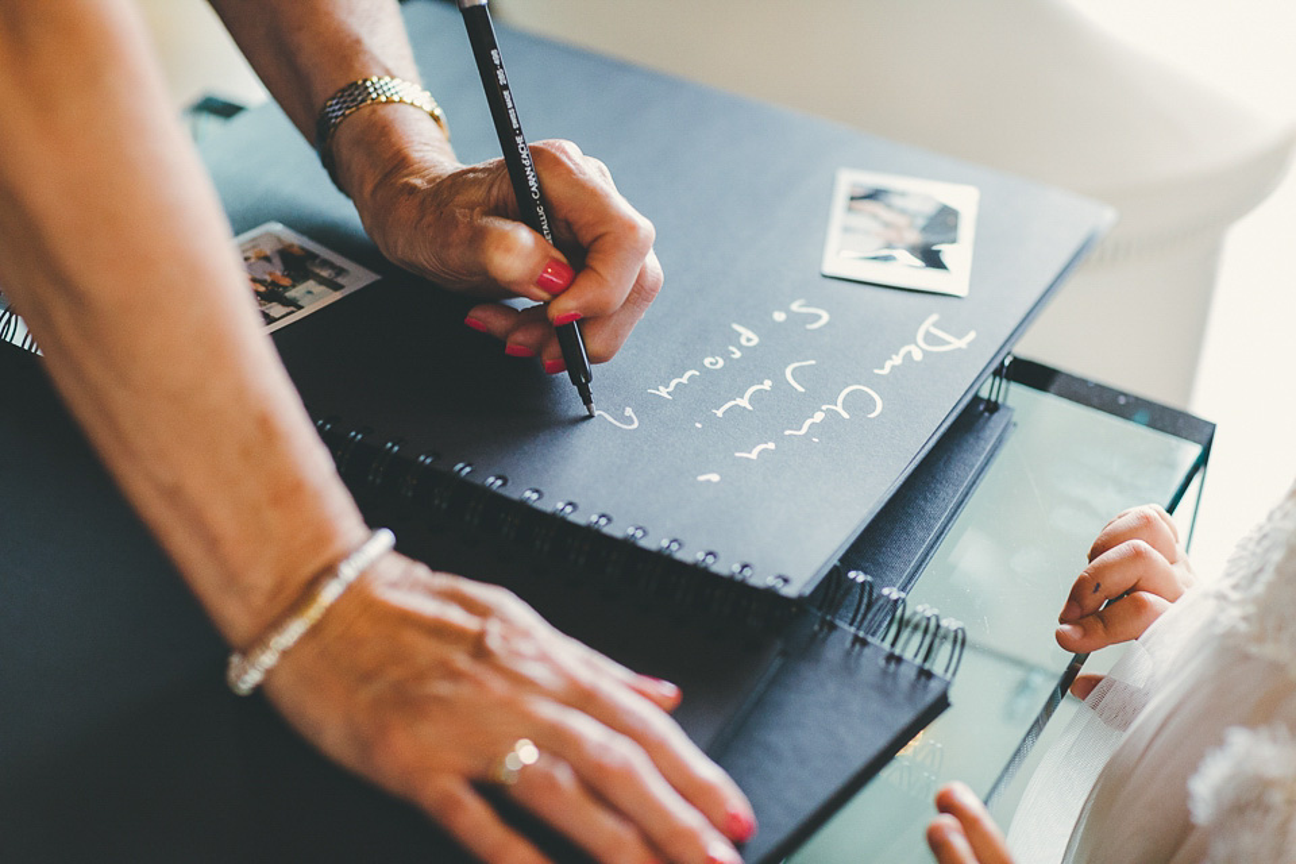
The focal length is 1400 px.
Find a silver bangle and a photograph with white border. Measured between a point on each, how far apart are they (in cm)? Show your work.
Silver bangle: at (303, 616), depth ≈ 37.0 cm
Photograph with white border: at (901, 232), depth ≈ 55.5 cm
Offset across the image ≈ 23.0 cm
Depth offset = 55.5 − 37.0 = 18.5 cm
Straight-line distance = √(offset across the image² + depth offset²) = √(23.0² + 18.5²) = 29.5 cm
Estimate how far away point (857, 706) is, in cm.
38.9
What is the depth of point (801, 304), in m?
0.510
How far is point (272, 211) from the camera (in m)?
0.564
